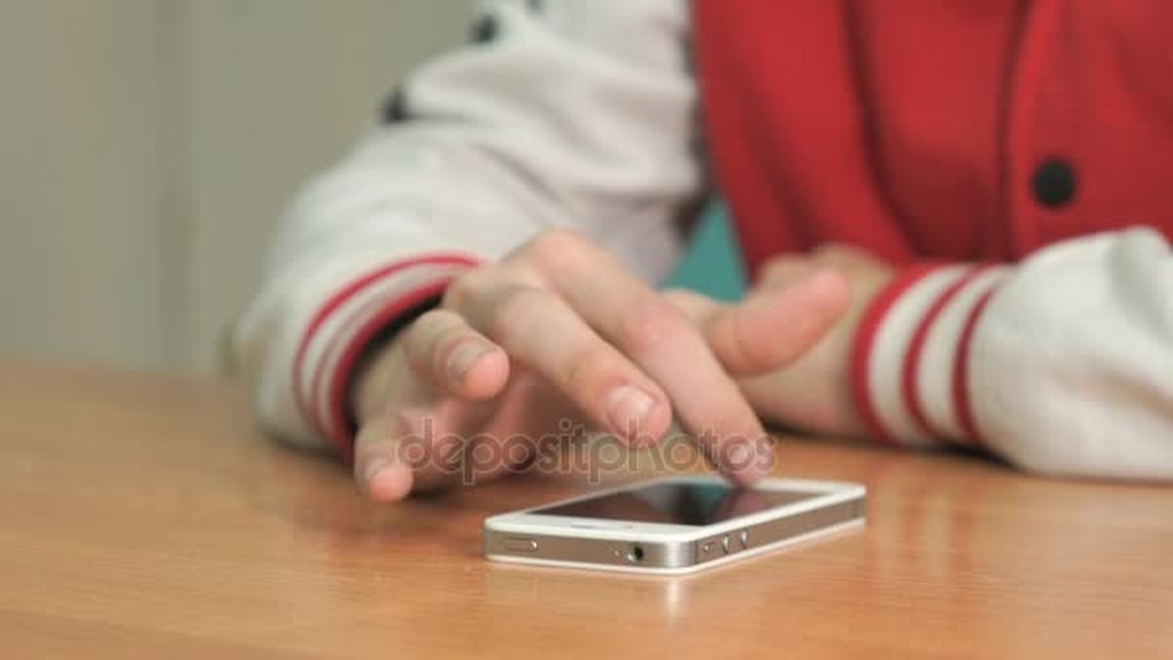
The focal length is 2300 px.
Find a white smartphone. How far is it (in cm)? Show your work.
Pixel: (674, 523)
Edges: (485, 543), (863, 504)
Apparent size = sqrt((863 - 485)^2 + (543 - 504)^2) = 380 px
True size ≈ 9.7 cm
Distance = focal length * true size / apparent size = 2300 * 9.7 / 380 = 58.7 cm
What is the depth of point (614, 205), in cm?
98.9
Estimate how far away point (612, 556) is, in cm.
56.7
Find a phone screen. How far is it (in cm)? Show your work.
Pixel: (678, 504)
Edges: (533, 512), (817, 495)
Apparent size = sqrt((817 - 533)^2 + (512 - 495)^2) = 285 px
True size ≈ 7.6 cm
Distance = focal length * true size / apparent size = 2300 * 7.6 / 285 = 61.3 cm
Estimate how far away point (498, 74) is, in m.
0.966
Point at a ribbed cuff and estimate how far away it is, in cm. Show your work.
Pixel: (357, 332)
Edges: (301, 413), (427, 255)
Apparent size = sqrt((427 - 301)^2 + (413 - 255)^2) = 202 px
True size ≈ 6.6 cm
Distance = focal length * true size / apparent size = 2300 * 6.6 / 202 = 75.1 cm
